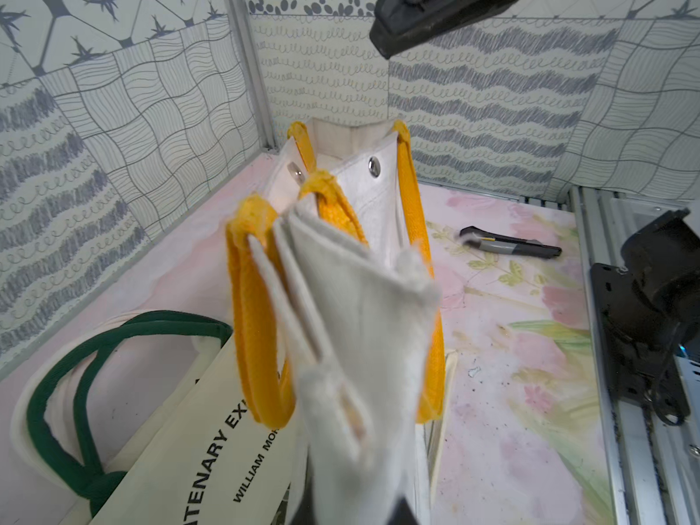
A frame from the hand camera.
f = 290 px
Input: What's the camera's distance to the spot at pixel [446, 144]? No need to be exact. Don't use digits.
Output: Twenty-five inches.
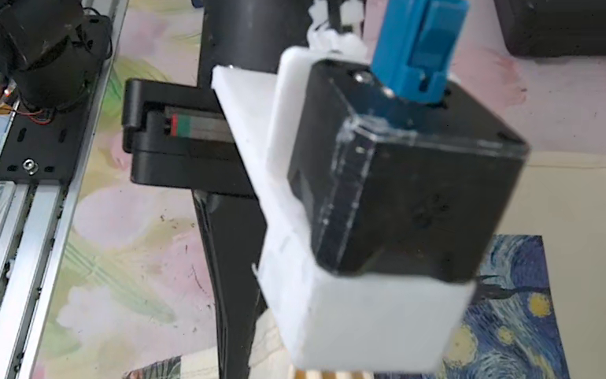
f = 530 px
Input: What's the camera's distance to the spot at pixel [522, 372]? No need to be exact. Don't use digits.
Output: Sixteen inches.
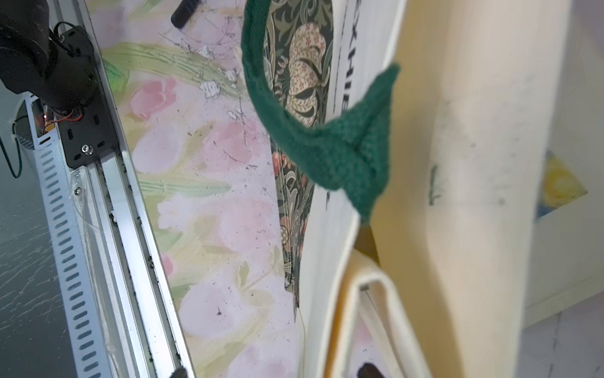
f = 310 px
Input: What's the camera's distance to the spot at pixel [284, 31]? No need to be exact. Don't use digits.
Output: Ten inches.
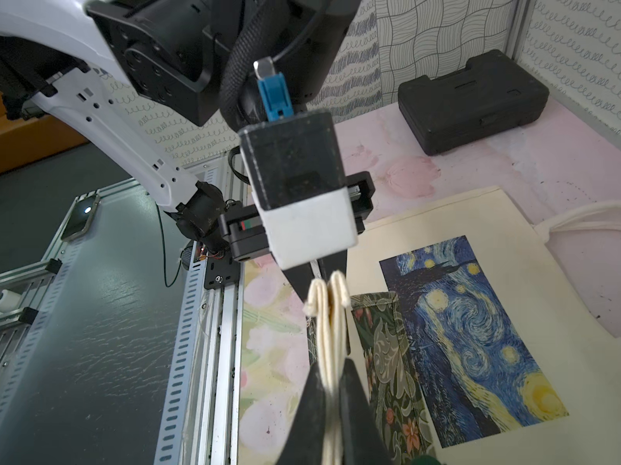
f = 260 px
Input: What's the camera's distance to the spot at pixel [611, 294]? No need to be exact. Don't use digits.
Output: Twelve inches.
